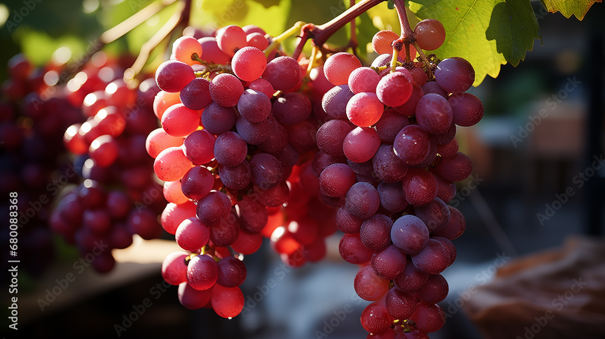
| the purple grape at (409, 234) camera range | 287 mm |
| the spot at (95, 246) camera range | 479 mm |
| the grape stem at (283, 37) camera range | 347 mm |
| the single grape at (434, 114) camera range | 277 mm |
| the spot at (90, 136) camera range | 463 mm |
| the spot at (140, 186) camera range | 470 mm |
